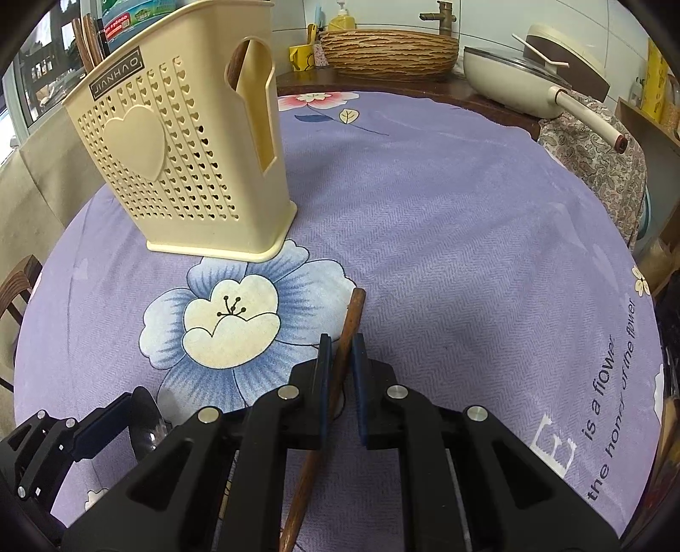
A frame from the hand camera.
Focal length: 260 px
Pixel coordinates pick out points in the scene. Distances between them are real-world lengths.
Going straight from point (517, 94) to point (526, 256) covers 18.7 inches.
When point (517, 94) and point (299, 496) are compared by camera distance, the farther is point (517, 94).
The Euclidean distance from point (299, 496) to point (245, 113) measures 6.9 inches.
Of the two, point (526, 256) and point (298, 488), the farther is point (526, 256).
